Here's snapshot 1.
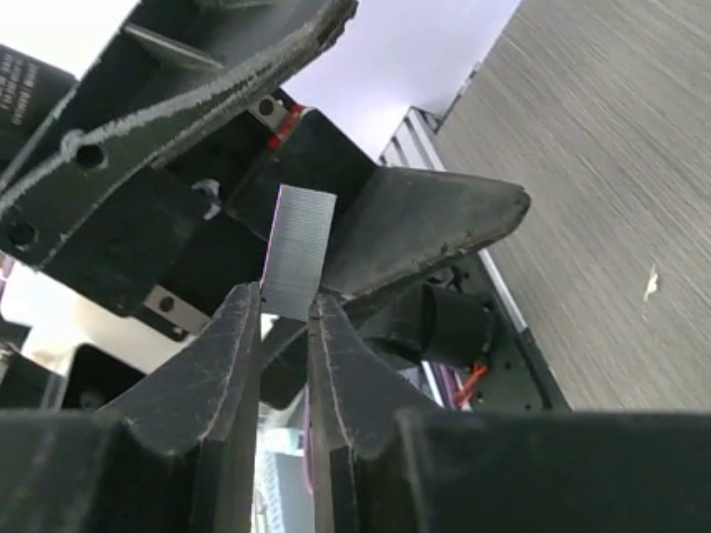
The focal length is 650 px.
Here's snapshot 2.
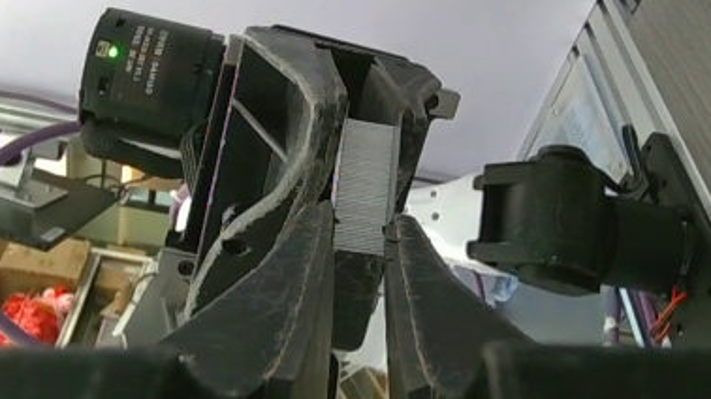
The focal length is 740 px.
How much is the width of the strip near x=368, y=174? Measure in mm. approx. 12mm
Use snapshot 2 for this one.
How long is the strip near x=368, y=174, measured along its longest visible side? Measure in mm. approx. 27mm
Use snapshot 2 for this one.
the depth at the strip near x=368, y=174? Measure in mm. approx. 153mm
